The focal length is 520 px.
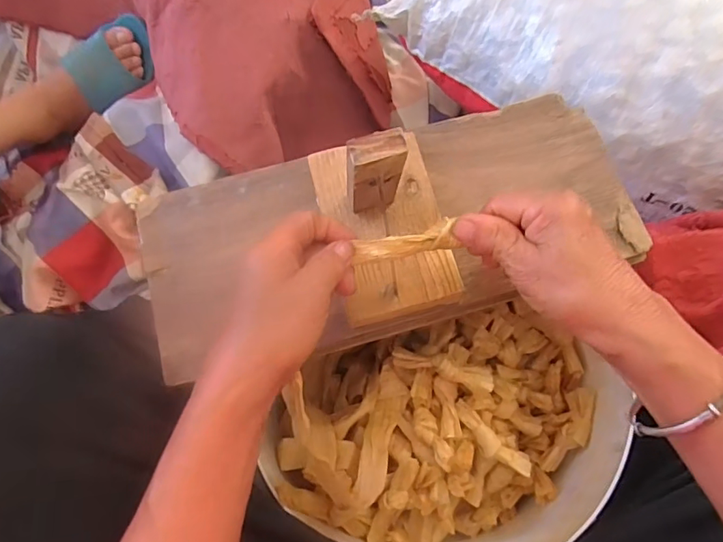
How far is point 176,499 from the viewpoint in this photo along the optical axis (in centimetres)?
25.3

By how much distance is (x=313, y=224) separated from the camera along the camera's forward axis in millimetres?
335

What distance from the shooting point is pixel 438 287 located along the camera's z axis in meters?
0.38

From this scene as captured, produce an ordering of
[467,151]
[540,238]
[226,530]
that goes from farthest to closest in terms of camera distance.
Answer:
[467,151] > [540,238] > [226,530]

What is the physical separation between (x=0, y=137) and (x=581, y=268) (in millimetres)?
721

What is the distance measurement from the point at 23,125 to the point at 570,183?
684 mm

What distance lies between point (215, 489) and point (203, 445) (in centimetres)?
2.4

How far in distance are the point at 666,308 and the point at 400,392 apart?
0.23 meters

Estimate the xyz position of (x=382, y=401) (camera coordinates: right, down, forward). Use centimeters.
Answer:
(1.8, 11.3, 44.8)

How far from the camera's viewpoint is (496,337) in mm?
487

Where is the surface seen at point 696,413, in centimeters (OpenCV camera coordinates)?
(17.7, 7.6, 27.4)

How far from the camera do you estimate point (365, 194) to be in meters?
0.35

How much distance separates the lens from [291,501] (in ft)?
1.25

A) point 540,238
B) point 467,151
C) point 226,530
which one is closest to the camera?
point 226,530

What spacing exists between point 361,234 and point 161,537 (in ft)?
0.76

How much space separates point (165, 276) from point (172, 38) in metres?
0.38

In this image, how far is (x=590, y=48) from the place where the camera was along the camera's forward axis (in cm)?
56.1

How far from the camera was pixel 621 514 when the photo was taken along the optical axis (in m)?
0.36

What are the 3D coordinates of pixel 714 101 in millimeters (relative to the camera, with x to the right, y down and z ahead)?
(352, -169, 518)

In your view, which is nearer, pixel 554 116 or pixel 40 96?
pixel 554 116

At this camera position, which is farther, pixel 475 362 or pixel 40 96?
pixel 40 96

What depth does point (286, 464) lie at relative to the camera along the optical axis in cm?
42.6

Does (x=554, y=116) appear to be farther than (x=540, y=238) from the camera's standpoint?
Yes
